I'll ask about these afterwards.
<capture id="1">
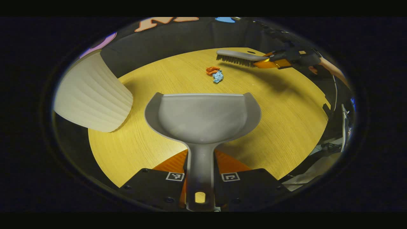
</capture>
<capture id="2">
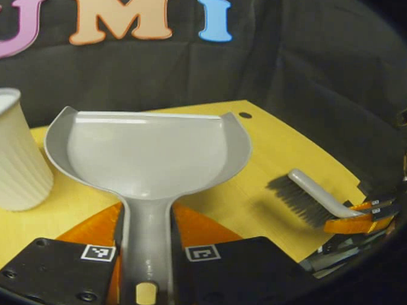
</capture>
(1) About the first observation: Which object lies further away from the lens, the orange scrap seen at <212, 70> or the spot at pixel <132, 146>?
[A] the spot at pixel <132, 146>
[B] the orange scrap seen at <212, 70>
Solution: B
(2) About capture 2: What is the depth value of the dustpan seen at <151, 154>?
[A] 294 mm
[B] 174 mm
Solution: B
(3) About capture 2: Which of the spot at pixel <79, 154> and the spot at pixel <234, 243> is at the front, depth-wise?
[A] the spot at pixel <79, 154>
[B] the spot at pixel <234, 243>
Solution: B
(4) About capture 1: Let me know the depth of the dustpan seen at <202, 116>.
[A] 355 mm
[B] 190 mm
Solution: B
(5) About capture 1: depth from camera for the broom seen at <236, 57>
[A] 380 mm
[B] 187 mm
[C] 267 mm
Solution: C
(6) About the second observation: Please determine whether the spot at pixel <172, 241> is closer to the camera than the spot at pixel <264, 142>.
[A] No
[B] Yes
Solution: B
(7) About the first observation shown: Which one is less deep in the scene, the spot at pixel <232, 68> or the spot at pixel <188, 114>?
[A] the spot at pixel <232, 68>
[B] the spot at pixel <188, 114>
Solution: B
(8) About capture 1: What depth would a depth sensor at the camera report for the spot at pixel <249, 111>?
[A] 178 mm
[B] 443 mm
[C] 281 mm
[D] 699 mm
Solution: A
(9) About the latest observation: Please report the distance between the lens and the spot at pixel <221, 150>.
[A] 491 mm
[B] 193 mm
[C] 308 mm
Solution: B
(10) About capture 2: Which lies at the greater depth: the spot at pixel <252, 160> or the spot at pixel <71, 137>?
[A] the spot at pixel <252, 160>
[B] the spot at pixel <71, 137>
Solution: A
